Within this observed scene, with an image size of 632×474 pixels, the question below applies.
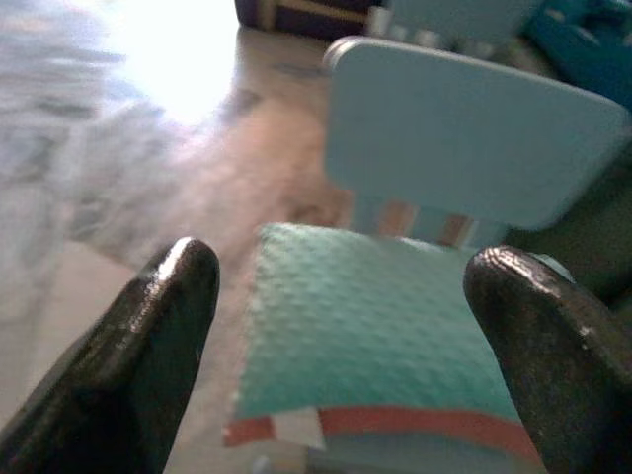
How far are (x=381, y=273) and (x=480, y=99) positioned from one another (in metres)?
0.24

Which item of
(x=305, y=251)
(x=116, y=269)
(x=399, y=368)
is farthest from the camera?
(x=116, y=269)

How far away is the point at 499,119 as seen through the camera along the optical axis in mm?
489

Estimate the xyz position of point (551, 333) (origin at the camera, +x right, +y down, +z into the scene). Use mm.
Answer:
(41, 17, 71)

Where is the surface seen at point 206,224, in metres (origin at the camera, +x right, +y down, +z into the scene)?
(-0.303, -0.029, 1.060)

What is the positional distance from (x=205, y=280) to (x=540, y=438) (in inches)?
2.92

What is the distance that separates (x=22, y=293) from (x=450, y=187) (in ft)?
2.92

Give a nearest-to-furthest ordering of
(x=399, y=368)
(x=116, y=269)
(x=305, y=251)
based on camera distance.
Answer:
1. (x=399, y=368)
2. (x=305, y=251)
3. (x=116, y=269)

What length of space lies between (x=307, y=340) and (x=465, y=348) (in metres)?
0.17

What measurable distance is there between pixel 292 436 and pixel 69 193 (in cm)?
94.2

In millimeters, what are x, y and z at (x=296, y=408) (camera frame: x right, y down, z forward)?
(-26, 177, 412)

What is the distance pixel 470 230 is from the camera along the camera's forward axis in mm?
603

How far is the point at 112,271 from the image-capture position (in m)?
0.92

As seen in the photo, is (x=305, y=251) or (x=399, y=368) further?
(x=305, y=251)

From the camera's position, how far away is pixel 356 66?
1.500 feet

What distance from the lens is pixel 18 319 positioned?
2.695 feet

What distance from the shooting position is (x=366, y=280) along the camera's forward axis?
462 mm

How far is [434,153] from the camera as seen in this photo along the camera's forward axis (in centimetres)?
51.7

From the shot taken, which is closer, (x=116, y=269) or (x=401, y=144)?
(x=401, y=144)

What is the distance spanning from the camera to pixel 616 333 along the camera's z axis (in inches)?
2.48

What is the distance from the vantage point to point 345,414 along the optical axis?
429 millimetres

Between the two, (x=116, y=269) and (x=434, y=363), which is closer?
(x=434, y=363)

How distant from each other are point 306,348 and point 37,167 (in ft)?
3.45
